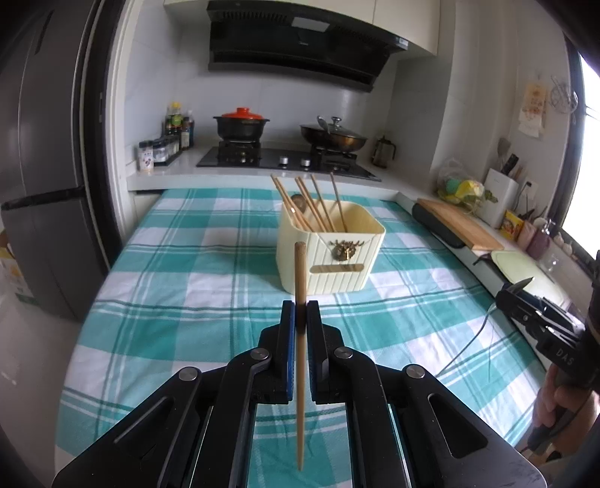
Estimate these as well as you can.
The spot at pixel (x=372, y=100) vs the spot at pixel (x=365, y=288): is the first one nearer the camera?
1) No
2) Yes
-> 1) No
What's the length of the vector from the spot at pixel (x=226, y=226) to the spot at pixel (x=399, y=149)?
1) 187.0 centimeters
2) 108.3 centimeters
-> 2) 108.3 centimeters
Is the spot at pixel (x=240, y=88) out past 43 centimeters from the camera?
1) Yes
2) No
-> 1) Yes
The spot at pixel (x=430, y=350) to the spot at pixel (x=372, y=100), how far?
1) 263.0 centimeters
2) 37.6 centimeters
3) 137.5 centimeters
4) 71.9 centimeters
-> 3) 137.5 centimeters
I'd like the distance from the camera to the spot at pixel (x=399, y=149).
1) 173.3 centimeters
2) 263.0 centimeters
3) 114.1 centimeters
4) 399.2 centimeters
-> 3) 114.1 centimeters
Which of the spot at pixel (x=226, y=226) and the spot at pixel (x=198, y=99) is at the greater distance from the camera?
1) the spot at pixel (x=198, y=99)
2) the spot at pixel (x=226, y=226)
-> 1) the spot at pixel (x=198, y=99)
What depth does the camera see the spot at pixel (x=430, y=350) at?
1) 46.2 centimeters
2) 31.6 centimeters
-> 2) 31.6 centimeters
